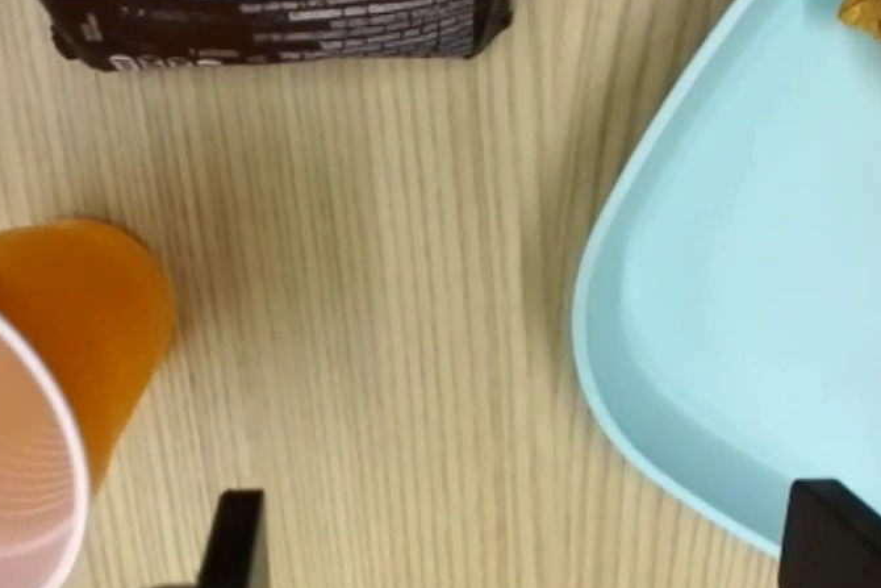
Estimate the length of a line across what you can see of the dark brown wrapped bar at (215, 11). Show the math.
Real span ≈ 12.0 cm
Endpoints: (46, 11), (510, 11)
Span in the image = 510 − 46 = 464 px
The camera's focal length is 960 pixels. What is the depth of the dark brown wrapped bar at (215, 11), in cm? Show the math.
Distance = focal length × real span ÷ span in the image = 960 × 12.0 ÷ 464 = 24.8 cm
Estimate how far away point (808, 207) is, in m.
0.268
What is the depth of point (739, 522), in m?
0.292
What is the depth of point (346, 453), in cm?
31.6
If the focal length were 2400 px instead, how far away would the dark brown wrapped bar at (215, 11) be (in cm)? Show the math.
Distance = focal length × real span ÷ span in the image = 2400 × 12.0 ÷ 464 = 62.1 cm
